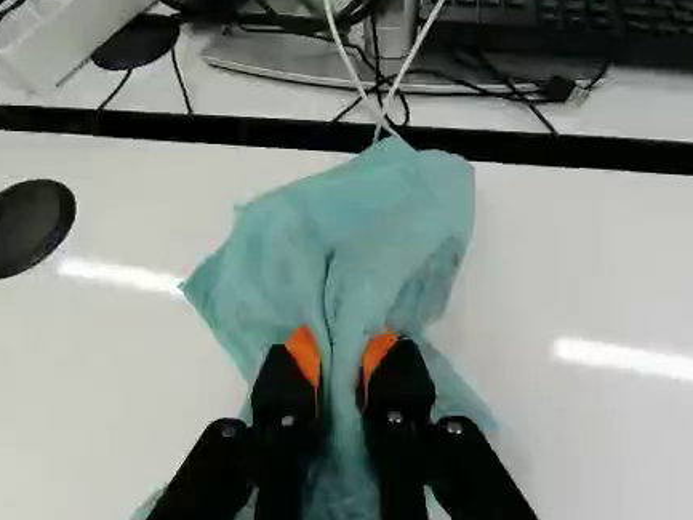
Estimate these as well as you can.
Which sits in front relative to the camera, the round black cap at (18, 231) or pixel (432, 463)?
Pixel (432, 463)

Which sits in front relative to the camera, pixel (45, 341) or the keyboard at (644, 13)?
Pixel (45, 341)

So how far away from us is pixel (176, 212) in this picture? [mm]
281 millimeters

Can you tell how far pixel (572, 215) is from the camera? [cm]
25.8 centimeters

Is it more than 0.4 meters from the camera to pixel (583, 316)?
No

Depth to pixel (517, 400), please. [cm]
20.5 centimeters

